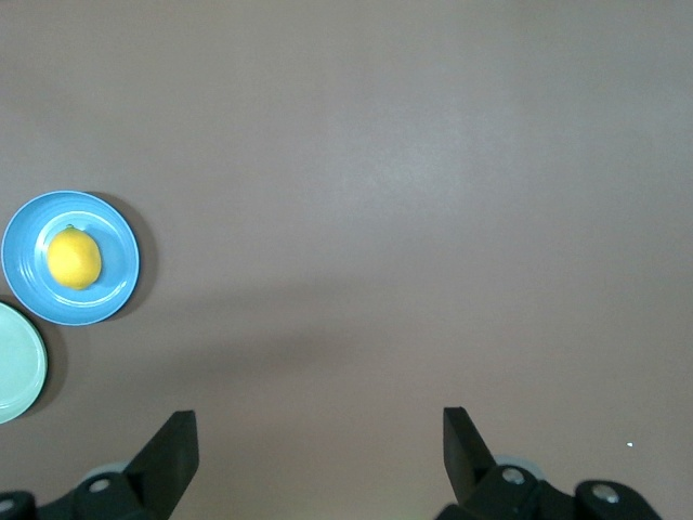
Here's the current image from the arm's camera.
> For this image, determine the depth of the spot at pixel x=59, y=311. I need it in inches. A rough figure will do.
24 inches
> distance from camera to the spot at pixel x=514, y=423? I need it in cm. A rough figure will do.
66 centimetres
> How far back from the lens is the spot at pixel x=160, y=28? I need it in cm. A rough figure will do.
60 centimetres
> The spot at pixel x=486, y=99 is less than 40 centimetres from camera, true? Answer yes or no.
no
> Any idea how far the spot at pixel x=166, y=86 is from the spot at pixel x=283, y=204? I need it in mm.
239 millimetres
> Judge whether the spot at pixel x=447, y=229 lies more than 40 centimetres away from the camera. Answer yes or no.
yes
